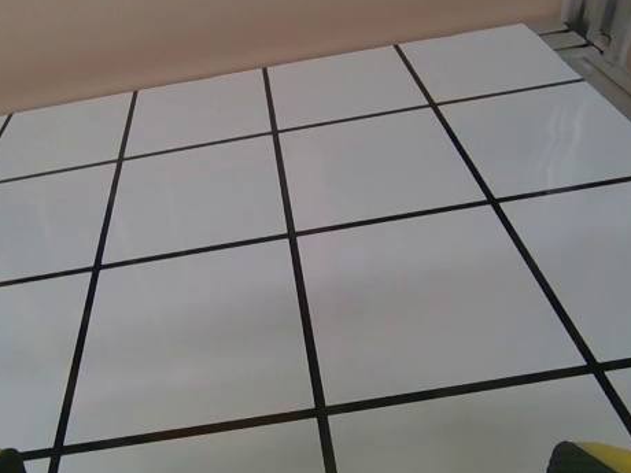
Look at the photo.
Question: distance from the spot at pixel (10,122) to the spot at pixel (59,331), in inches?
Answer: Somewhere around 9.3 inches.

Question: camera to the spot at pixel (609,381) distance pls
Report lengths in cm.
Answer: Approximately 19.5 centimetres.

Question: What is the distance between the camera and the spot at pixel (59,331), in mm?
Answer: Estimated at 236 millimetres.

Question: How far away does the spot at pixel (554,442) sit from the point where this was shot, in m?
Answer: The spot at pixel (554,442) sits about 0.180 metres away.

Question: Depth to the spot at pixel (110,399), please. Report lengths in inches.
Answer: 8.1 inches from the camera.

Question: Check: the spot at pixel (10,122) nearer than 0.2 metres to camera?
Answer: no

